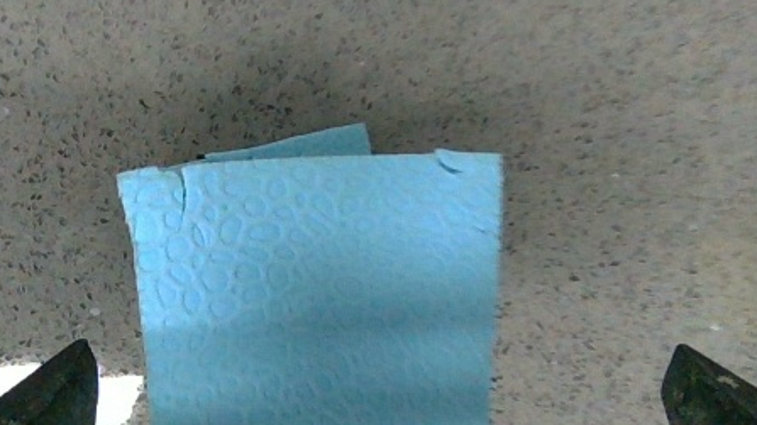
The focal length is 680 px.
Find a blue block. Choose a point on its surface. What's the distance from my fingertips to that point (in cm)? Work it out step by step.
Where the fingertips would meet: pixel (371, 389), depth ≈ 10.2 cm
Blue block: pixel (319, 288), depth ≈ 10.5 cm
Forward = object depth - fingertip depth = 10.5 - 10.2 = 0.3 cm
Right of the fingertips ≈ -0.8 cm
Down from the fingertips ≈ -1.5 cm
Total distance = √(forward² + right² + down²) = √(0.3² + (-0.8)² + (-1.5)²) = 1.7 cm
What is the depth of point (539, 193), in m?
0.24
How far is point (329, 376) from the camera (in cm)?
10.5
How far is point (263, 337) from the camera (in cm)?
10.3
